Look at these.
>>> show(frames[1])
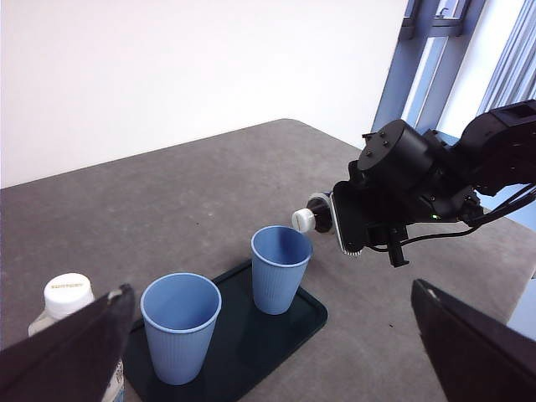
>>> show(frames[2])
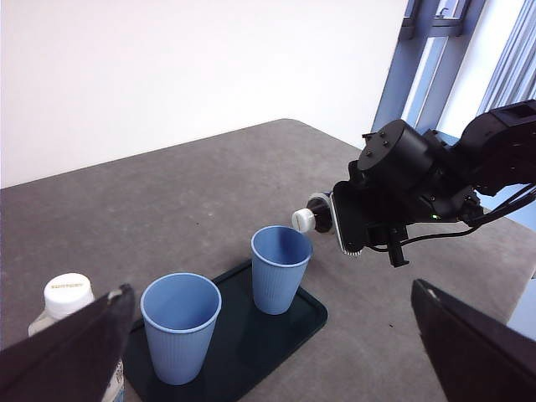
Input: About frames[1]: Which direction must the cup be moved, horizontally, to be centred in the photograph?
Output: right
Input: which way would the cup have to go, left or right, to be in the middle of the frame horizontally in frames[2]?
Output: right
